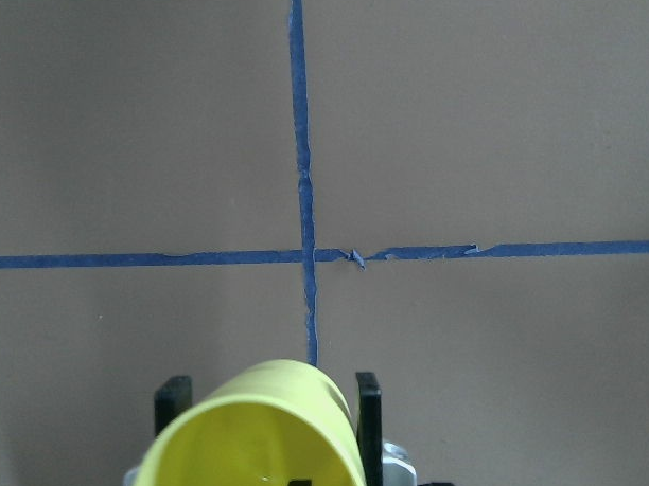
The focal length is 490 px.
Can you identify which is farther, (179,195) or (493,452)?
(493,452)

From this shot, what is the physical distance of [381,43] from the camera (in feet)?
1.078

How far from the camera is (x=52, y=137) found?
13.73 inches

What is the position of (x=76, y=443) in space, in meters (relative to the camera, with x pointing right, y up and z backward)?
(-0.210, -0.170, -0.414)

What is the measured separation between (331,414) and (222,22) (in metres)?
0.265

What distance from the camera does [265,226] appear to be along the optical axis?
362 mm

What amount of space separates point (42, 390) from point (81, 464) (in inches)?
2.94

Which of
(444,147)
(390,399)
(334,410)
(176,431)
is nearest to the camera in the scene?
(176,431)

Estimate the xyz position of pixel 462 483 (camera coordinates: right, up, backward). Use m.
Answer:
(0.118, -0.206, -0.418)

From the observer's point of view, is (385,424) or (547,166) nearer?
(547,166)

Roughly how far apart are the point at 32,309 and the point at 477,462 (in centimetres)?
38.3

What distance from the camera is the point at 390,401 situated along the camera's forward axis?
398 millimetres

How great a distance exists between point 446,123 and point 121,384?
0.325 metres

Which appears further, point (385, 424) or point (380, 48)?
point (385, 424)

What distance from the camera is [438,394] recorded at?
15.58 inches

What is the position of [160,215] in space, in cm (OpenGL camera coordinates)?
(-12.1, 2.0, -36.2)

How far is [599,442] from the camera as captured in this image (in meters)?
0.405

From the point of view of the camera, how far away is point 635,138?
341 millimetres

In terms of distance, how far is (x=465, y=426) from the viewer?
0.403m

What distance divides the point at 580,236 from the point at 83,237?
36.9 centimetres

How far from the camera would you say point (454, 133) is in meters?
0.343

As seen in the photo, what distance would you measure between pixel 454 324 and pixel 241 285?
6.59 inches

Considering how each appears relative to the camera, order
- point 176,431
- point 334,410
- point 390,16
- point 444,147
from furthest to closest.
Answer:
point 444,147
point 390,16
point 334,410
point 176,431
